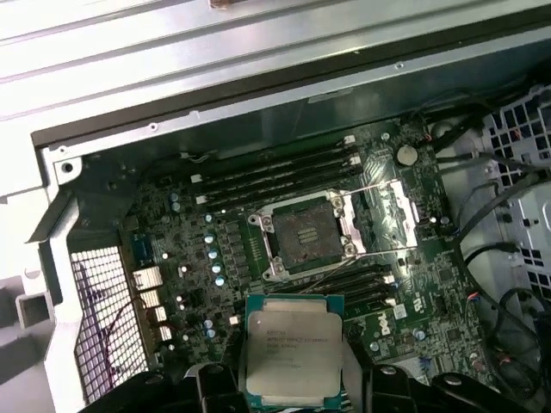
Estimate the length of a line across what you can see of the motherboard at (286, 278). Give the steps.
Real size ≈ 29.4 cm
Opposite edges: (145, 303), (452, 249)
Size in pixels = √((452 - 145)² + (303 - 249)²) = 312 px
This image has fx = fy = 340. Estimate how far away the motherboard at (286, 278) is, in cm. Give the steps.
Depth = focal length × real size / size in pixels = 340 × 29.4 / 312 = 32.0 cm
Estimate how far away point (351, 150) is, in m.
0.319
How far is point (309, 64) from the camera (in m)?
0.182
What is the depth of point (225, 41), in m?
0.355
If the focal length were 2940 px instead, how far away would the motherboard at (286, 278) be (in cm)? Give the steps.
Depth = focal length × real size / size in pixels = 2940 × 29.4 / 312 = 277.0 cm
